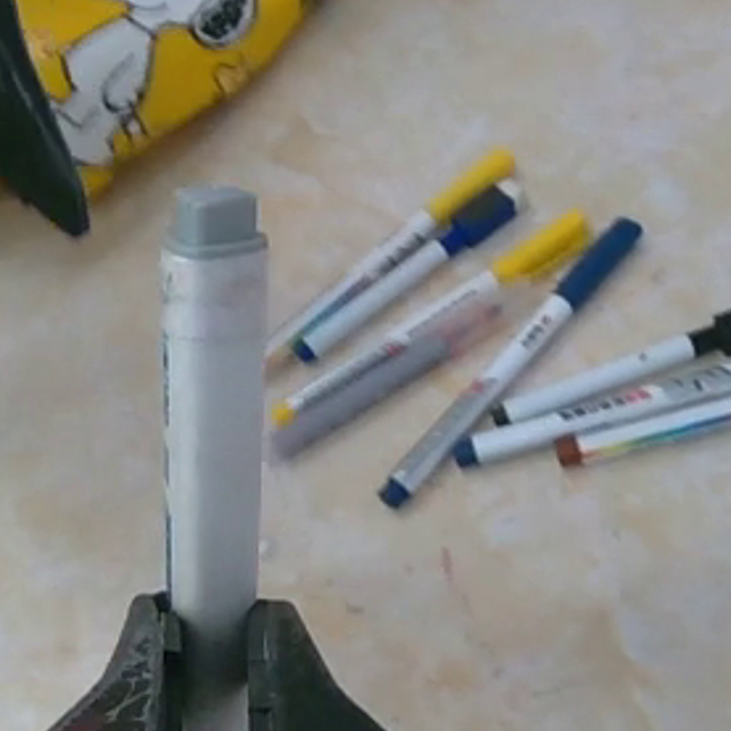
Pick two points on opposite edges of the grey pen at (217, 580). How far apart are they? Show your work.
Actual size ≈ 1.2 cm
Endpoints: (167, 580), (257, 580)
Size in pixels = 257 - 167 = 90 px
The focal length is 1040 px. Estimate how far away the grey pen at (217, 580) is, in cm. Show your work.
Depth = focal length * actual size / size in pixels = 1040 * 1.2 / 90 = 13.9 cm
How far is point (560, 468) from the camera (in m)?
0.36
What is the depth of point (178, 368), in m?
0.13
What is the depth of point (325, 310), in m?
0.41
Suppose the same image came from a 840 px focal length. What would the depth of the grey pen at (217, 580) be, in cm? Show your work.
Depth = focal length * actual size / size in pixels = 840 * 1.2 / 90 = 11.2 cm
